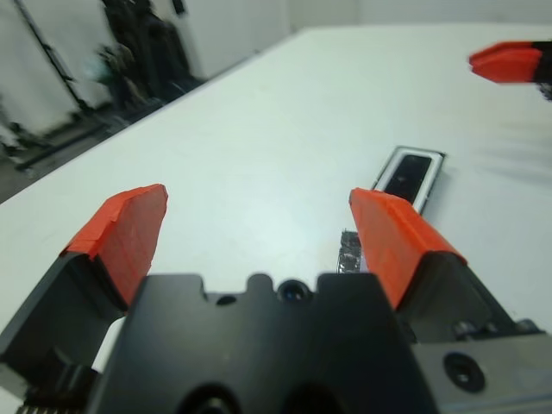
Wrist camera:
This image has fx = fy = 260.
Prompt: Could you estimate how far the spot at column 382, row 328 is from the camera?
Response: Roughly 4.9 centimeters.

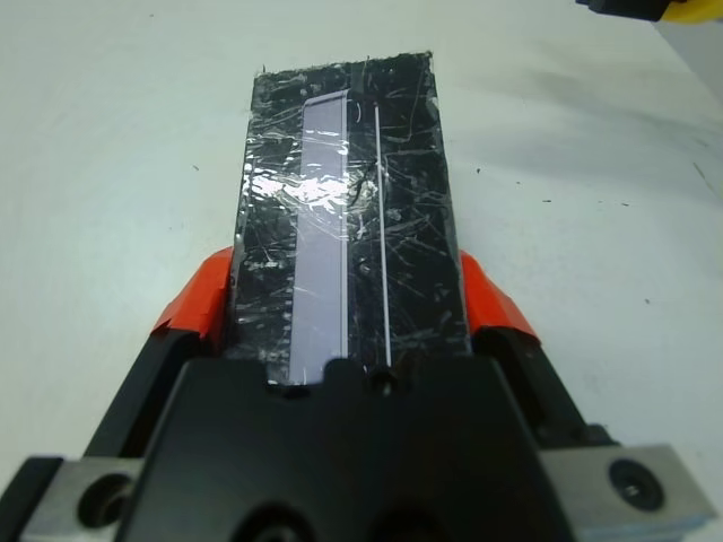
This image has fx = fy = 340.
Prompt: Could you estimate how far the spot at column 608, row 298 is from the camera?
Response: Roughly 12.3 centimeters.

